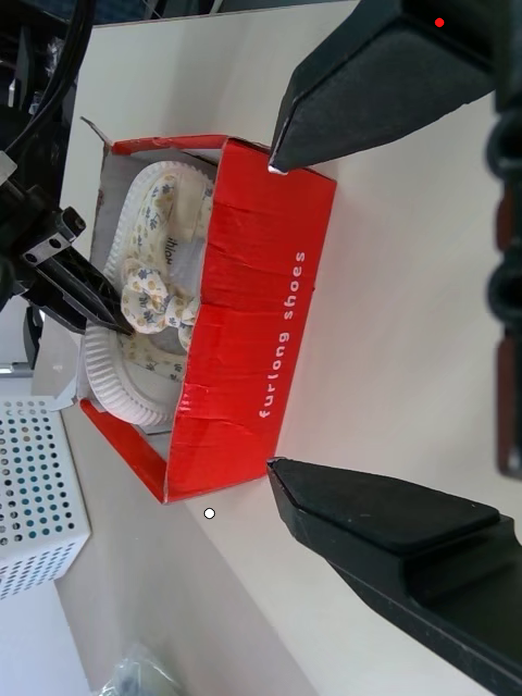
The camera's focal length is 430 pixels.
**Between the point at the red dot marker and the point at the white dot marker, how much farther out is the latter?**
Approx. 9.8 in.

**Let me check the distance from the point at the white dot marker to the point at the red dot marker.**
Approx. 12.1 in.

